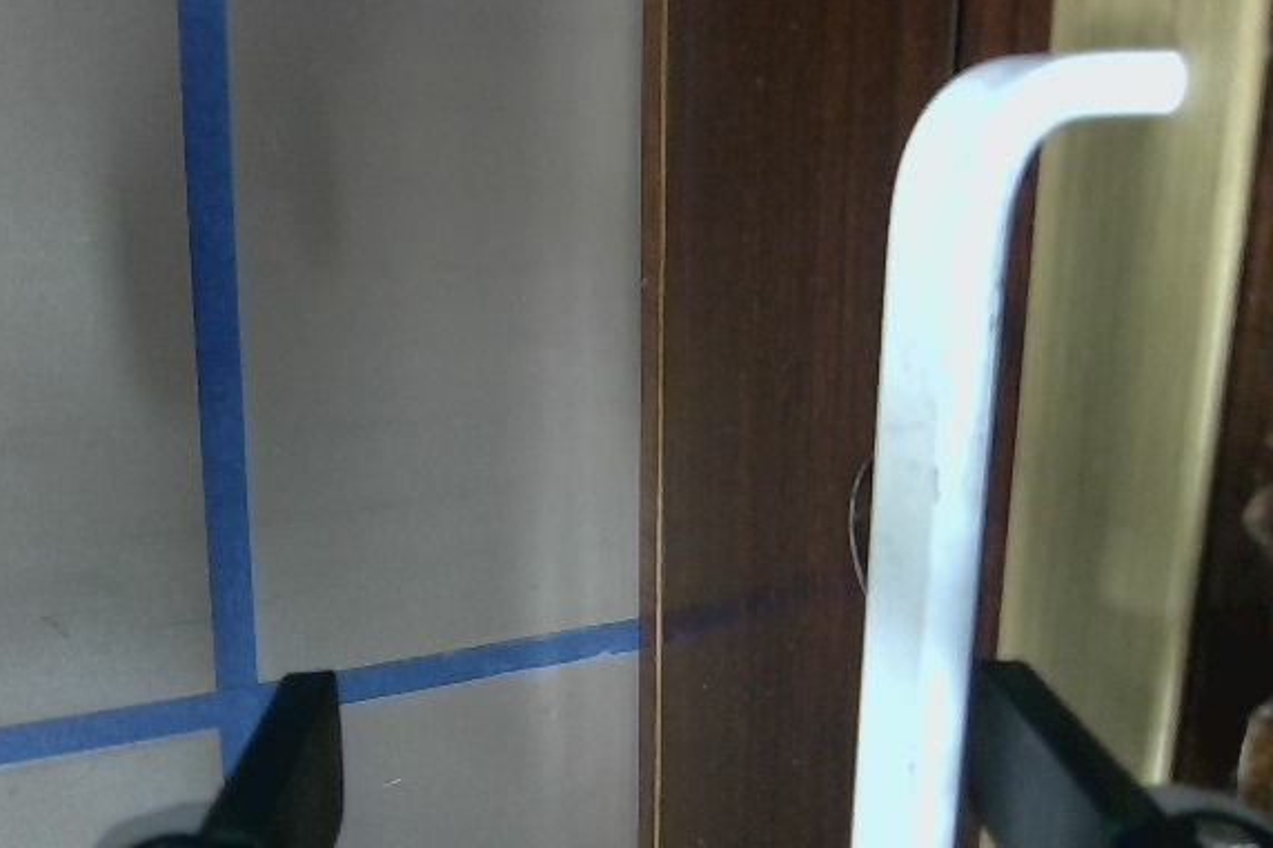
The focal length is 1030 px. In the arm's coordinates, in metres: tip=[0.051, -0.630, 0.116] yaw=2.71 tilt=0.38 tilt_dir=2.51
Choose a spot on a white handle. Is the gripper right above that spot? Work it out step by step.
White handle: at (978, 134)
Where the gripper would land: (449, 463)
Error right in the image ≈ 0.023 m
Error up in the image ≈ 0.083 m
Image right, in the arm's axes = (cos(yaw), sin(yaw)) = (cos(2.71), sin(2.71)) = (-0.908, 0.418)
Image up, in the arm's axes = (-sin(yaw), cos(yaw)) = (-0.418, -0.908)
Move = error right * image right + error up * image up = 0.023 * (-0.908, 0.418) + 0.083 * (-0.418, -0.908) = (-0.056, -0.066) m
Target = tip + move = (0.051, -0.630) + (-0.056, -0.066) = (-0.005, -0.696) m
Length of the move = sqrt((-0.056)^2 + (-0.066)^2) = 0.087 m
Lined up (within 0.02 m)? 0.087 >= 0.02, so no
